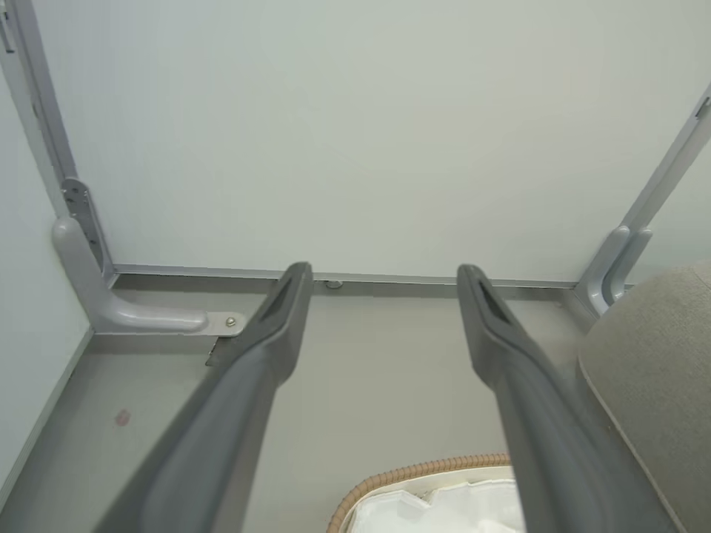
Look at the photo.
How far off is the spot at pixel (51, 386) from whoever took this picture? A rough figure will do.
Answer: approximately 432 millimetres
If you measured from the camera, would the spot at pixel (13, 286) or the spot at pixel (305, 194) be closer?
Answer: the spot at pixel (13, 286)
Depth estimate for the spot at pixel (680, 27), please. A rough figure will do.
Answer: approximately 462 millimetres
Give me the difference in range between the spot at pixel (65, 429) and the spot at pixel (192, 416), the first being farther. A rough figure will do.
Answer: approximately 424 millimetres
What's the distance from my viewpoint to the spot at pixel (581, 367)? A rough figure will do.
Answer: approximately 546 millimetres
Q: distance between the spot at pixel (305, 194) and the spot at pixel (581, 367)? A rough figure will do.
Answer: approximately 514 millimetres
